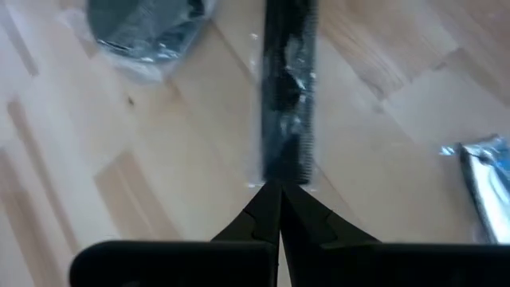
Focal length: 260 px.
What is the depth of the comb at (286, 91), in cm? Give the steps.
True span ~ 2.9 cm
Edges: (261, 91), (313, 92)
Span in pixels = sqrt((313 - 261)**2 + (92 - 91)**2) = 52 px
Depth = focal length * true span / span in pixels = 260 * 2.9 / 52 = 14.5 cm
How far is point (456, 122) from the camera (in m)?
0.120
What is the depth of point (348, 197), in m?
0.131
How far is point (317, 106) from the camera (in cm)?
13.9
